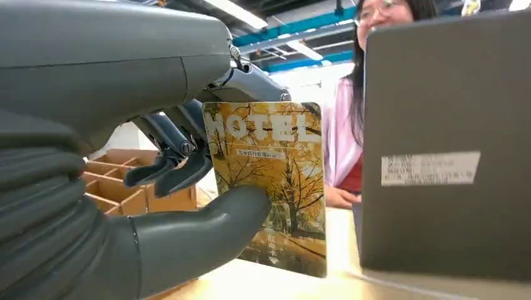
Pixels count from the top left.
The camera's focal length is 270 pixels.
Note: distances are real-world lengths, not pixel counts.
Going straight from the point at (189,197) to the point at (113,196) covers 8 cm.
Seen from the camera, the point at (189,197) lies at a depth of 29 cm.
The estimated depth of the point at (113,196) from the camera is 28 cm.
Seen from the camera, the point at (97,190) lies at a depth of 29 cm.
